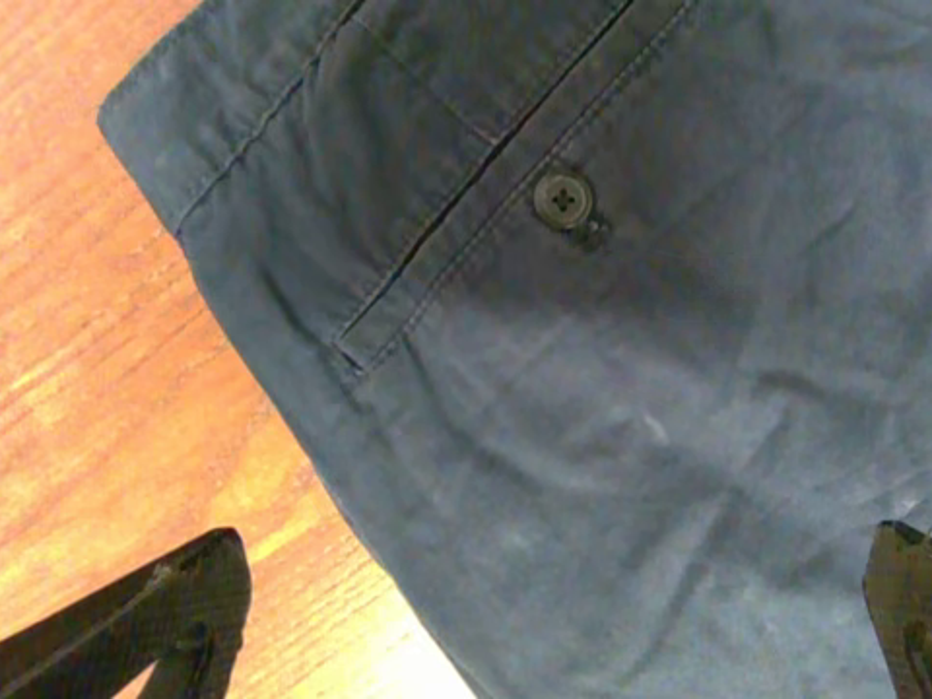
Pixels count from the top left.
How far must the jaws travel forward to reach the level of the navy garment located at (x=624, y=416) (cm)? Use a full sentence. The forward offset of the navy garment located at (x=624, y=416) from the gripper's fingertips along the gripper's axis is 7.2 centimetres.
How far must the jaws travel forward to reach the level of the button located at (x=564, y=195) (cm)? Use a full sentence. The forward offset of the button located at (x=564, y=195) from the gripper's fingertips along the gripper's axis is 9.5 centimetres.
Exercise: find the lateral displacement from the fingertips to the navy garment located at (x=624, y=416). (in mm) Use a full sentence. To line the gripper up with the navy garment located at (x=624, y=416), it needs to move 19 millimetres right.
